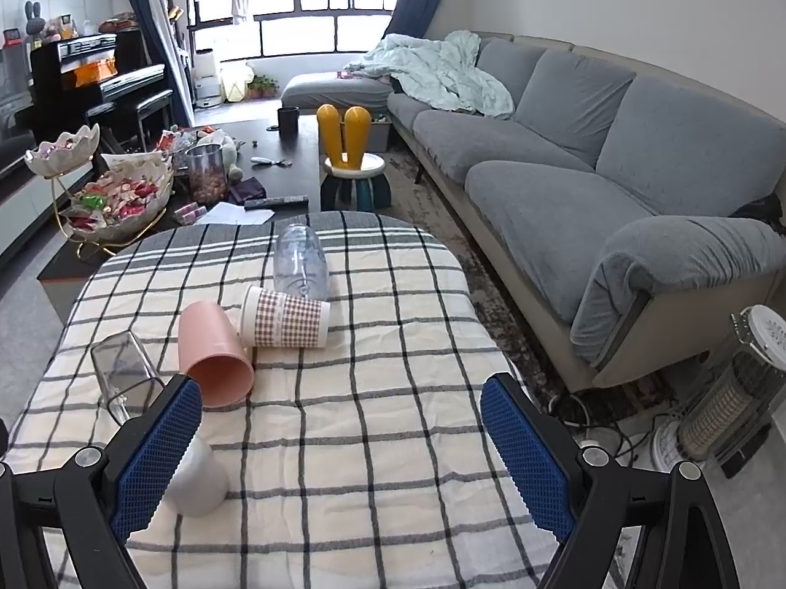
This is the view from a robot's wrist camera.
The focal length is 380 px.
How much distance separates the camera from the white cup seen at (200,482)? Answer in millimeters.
Close to 253 mm.

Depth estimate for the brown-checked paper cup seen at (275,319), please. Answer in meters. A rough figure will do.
The brown-checked paper cup seen at (275,319) sits about 0.39 m away.

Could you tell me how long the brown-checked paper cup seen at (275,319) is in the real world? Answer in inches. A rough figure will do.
4 in.

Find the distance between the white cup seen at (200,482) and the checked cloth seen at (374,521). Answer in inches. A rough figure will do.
Just about 6 in.

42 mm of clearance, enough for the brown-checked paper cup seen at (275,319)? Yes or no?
No

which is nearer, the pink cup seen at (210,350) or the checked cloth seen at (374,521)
The checked cloth is closest.

